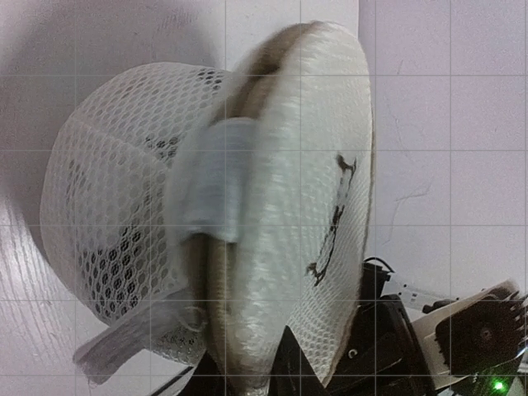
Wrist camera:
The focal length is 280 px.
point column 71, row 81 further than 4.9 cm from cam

yes

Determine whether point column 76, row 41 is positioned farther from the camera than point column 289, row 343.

yes

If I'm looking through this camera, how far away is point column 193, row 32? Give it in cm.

17.5 cm

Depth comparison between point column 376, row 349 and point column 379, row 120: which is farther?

point column 379, row 120

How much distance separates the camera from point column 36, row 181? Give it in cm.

10.8 cm

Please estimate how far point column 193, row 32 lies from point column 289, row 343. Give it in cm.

19.6 cm

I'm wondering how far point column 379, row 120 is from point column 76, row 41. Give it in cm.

69.1 cm

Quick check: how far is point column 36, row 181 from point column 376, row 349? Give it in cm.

19.9 cm

